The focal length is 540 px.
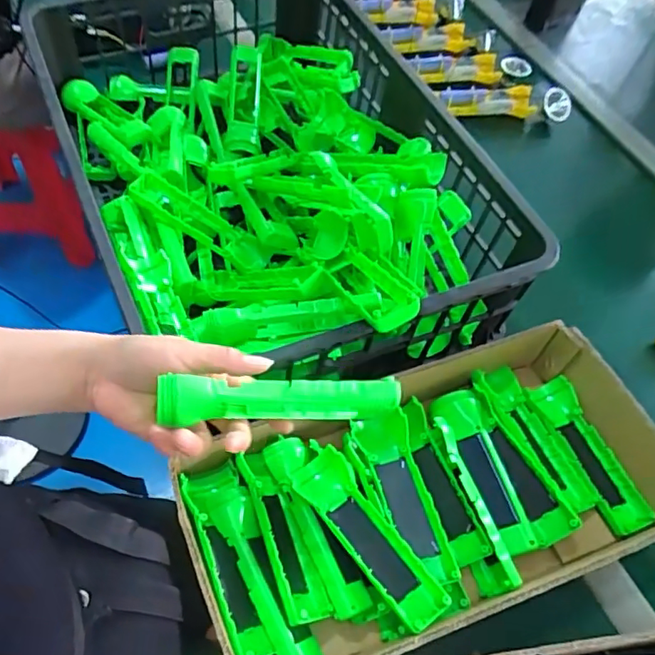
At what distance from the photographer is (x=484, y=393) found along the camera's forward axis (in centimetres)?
55.8

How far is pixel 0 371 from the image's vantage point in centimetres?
34.4

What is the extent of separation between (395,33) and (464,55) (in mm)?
114

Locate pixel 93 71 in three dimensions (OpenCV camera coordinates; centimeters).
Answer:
(-33.0, -34.7, 79.3)

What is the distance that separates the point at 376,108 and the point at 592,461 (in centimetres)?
50.5

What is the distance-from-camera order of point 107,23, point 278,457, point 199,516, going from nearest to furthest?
point 199,516, point 278,457, point 107,23

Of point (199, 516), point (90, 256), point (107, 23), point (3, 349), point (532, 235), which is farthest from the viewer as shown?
point (90, 256)

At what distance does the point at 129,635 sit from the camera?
0.326m

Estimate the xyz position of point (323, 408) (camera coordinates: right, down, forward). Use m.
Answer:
(-0.004, 0.060, 0.384)

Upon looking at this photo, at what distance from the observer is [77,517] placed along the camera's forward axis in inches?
13.71

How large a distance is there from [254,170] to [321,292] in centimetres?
21.6

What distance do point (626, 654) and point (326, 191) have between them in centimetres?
48.8

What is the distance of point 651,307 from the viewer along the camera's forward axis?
1044 mm

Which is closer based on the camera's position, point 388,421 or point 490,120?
point 388,421

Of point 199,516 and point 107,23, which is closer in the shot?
point 199,516

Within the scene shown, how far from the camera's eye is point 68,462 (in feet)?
1.569

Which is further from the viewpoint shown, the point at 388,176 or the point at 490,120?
the point at 490,120

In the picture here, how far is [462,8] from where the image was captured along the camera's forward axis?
0.934 m

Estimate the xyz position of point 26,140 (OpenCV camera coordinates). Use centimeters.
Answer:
(-77.1, -46.3, 140.4)

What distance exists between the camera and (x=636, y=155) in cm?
86.1

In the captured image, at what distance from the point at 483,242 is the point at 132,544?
1.585ft

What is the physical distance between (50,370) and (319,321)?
0.823ft

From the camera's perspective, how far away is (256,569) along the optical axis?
42.8cm
